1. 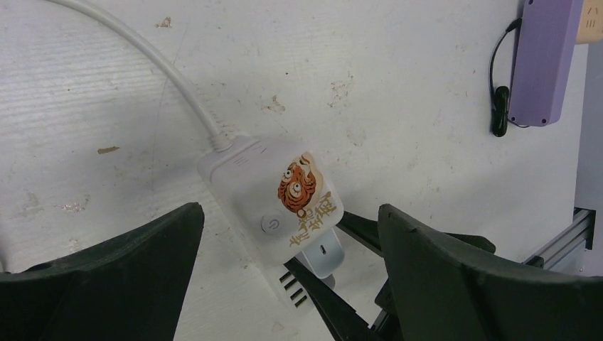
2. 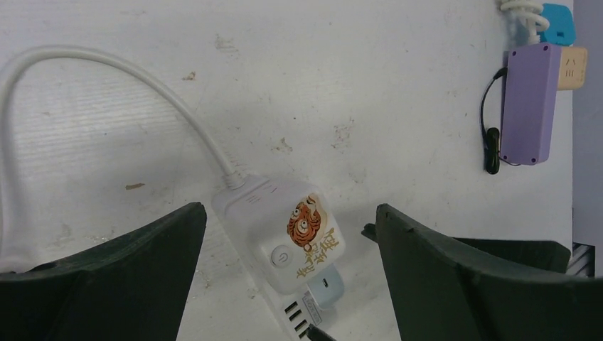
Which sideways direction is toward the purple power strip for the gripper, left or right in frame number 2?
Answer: right
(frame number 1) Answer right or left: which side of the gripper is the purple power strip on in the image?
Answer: right
